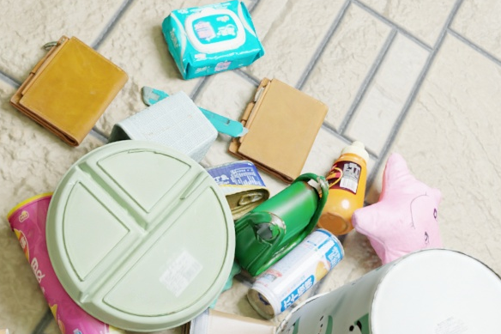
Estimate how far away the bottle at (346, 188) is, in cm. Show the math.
Endpoints: (353, 141), (336, 236)
True span: about 13.2 cm
Apparent span = sqrt((353 - 336)^2 + (236 - 141)^2) = 97 px
Focal length: about 790 px
Distance from the camera = focal length * true span / apparent span = 790 * 13.2 / 97 = 107.5 cm
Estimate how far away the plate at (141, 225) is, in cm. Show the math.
Endpoints: (140, 140), (140, 332)
True span: about 22.2 cm
Apparent span = 332 - 140 = 192 px
Distance from the camera = focal length * true span / apparent span = 790 * 22.2 / 192 = 91.3 cm
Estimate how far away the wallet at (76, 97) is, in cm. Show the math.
Endpoints: (96, 51), (40, 125)
True span: about 12.1 cm
Apparent span = sqrt((96 - 40)^2 + (125 - 51)^2) = 93 px
Distance from the camera = focal length * true span / apparent span = 790 * 12.1 / 93 = 102.8 cm
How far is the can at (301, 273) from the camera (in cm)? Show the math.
Endpoints: (253, 308), (339, 239)
True span: about 14.2 cm
Apparent span = sqrt((339 - 253)^2 + (308 - 239)^2) = 110 px
Distance from the camera = focal length * true span / apparent span = 790 * 14.2 / 110 = 102.0 cm
